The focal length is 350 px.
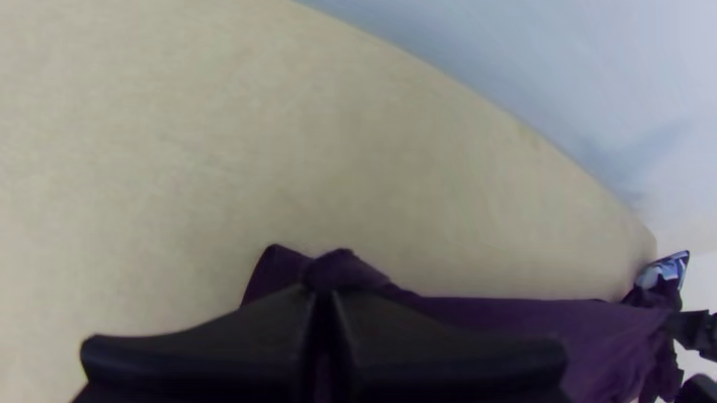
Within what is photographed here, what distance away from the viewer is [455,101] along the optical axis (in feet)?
0.965

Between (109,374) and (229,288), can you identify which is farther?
(229,288)

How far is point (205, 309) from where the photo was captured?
16.0cm

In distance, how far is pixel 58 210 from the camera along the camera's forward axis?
13.1cm

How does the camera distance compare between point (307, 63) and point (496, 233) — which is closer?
point (307, 63)

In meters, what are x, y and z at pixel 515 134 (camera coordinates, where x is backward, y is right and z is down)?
(-0.333, 0.165, -0.069)

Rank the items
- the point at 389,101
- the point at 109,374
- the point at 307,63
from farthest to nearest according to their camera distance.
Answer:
the point at 389,101 > the point at 307,63 > the point at 109,374

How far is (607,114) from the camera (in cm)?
35.9

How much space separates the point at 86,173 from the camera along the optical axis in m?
0.142

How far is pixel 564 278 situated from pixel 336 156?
282mm

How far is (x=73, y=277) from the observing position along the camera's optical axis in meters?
0.128

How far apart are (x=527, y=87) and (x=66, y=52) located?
0.417 meters

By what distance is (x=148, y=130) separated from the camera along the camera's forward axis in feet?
0.540

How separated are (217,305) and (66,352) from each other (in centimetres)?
8.9

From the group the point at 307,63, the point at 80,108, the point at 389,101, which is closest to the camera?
the point at 80,108

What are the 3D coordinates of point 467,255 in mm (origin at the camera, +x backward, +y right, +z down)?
(-255, 83, 41)

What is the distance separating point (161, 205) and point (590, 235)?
0.463 metres

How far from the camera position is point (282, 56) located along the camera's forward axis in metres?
0.218

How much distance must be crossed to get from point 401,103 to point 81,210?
227 millimetres

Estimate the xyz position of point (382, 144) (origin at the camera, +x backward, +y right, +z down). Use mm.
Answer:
(-240, 17, -39)

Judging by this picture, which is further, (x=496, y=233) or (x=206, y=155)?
(x=496, y=233)

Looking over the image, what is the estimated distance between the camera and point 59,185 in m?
0.133

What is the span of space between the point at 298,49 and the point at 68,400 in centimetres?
26.2
